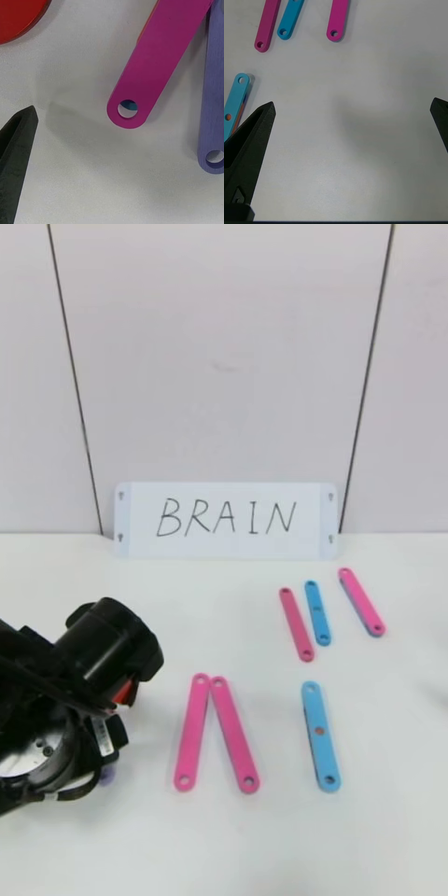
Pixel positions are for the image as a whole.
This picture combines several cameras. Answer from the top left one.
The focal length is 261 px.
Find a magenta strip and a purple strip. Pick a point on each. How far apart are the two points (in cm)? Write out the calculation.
Magenta strip: pixel (163, 50), depth ≈ 11.5 cm
Purple strip: pixel (223, 82), depth ≈ 12.2 cm
Offset in the image plane ≈ 3.3 cm
Depth offset = 12.2 − 11.5 = 0.7 cm
Total distance = √(offset in the image plane² + depth offset²) = √(3.3² + 0.7²) = 3.4 cm
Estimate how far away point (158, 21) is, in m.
0.111
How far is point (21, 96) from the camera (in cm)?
12.9
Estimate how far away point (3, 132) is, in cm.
9.9
